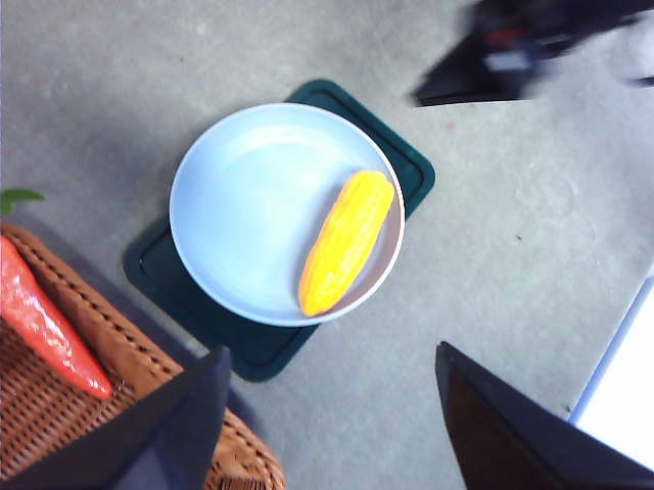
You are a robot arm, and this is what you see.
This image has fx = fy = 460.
[request] Which side would I find the flat black tray seen at x=410, y=168 on relative to my fingers, left or right?
[reply] Right
[request] How far is the fingertip position from the red-orange carrot seen at x=46, y=327?
[reply] About 29.0 cm
[request] How far left or right should I steer the arm to line up with the light-blue plate seen at x=245, y=204?
[reply] Left: 8.3 cm
[request] State the up/down offset of the wicker basket seen at x=60, y=429 from the gripper's pointing line in the gripper frame.
[reply] Down: 18.1 cm
[request] Left or right: which way must the jaws travel to line up with the corn seen at x=347, y=239?
[reply] Right
[request] In this wrist-cam shot, is the wicker basket seen at x=60, y=429 right of the fingers? Answer yes or no.
[reply] No
